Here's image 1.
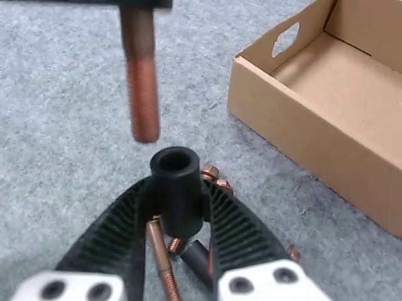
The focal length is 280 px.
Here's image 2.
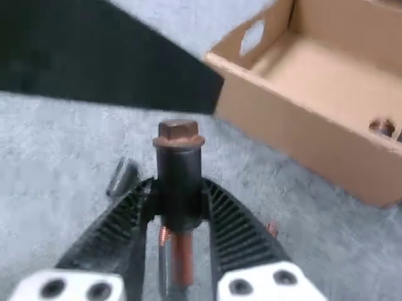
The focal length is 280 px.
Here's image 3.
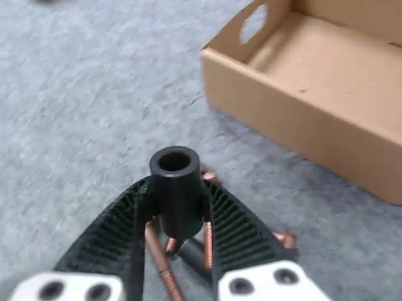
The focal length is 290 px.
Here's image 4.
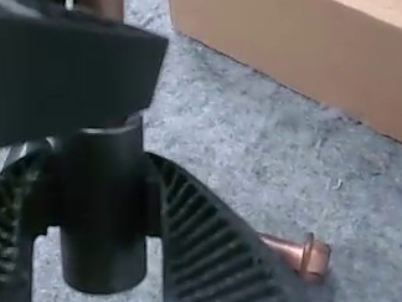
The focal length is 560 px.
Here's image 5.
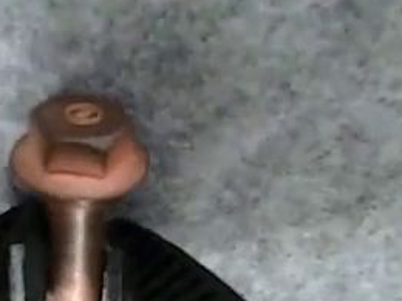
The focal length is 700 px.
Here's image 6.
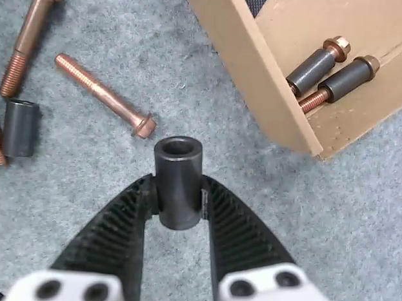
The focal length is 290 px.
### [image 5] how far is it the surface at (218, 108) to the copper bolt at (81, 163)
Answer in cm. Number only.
2.8

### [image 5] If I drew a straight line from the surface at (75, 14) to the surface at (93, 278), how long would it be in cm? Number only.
4.6

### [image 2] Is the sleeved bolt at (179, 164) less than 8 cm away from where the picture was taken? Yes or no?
No

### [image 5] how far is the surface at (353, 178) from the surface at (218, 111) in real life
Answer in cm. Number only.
2.9

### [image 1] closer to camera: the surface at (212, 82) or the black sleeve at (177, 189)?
black sleeve at (177, 189)

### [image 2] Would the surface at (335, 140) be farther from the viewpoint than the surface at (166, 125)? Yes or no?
Yes

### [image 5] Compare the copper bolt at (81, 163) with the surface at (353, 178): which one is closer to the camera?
copper bolt at (81, 163)

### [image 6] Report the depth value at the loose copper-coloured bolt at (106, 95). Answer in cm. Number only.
18.9

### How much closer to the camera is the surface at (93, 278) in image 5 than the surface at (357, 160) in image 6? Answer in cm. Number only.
13.3

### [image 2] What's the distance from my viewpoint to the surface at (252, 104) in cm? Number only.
23.5

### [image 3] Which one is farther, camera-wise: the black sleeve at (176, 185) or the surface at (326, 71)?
surface at (326, 71)

